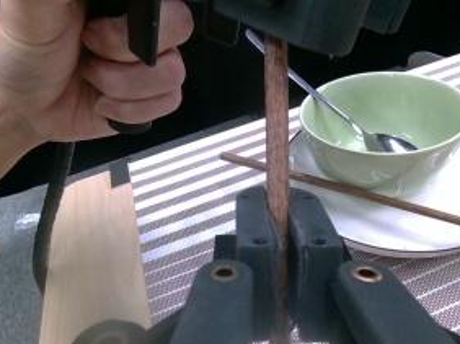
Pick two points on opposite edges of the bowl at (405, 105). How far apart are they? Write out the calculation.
Physical size ≈ 11.8 cm
Opposite edges: (301, 106), (454, 149)
Size in the image = sqrt((454 - 301)^2 + (149 - 106)^2) = 159 px
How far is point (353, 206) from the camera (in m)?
0.293
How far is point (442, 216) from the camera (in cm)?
22.9
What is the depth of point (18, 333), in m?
1.041
